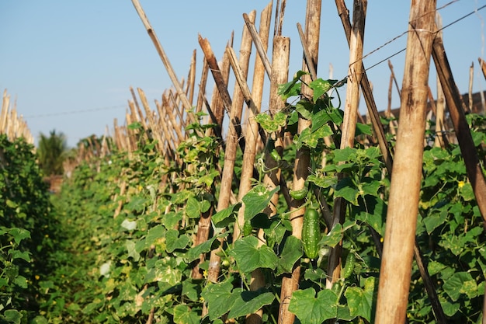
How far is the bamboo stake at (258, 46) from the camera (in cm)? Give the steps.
Edges: (244, 13), (271, 77)
True size ≈ 34.9 cm
Size in pixels = √((271 - 244)² + (77 - 13)²) = 69 px
Focal length ≈ 560 px
Distance from the camera = focal length · true size / size in pixels = 560 · 34.9 / 69 = 283.2 cm
